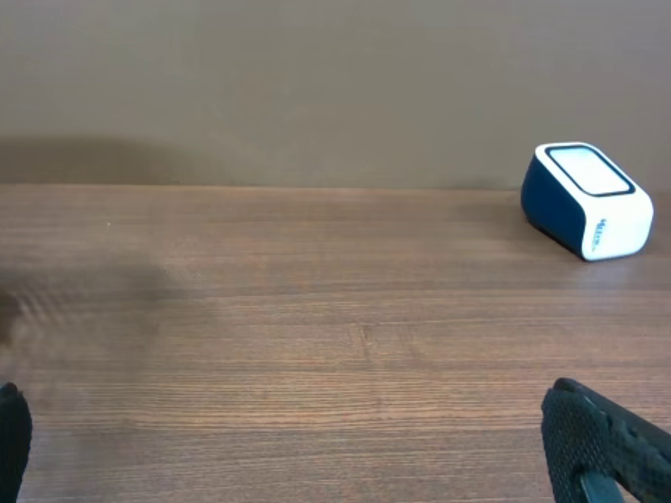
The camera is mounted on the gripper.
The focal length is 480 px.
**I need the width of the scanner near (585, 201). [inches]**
Approx. 5.5 in

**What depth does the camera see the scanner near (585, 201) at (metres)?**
Approx. 0.471 m

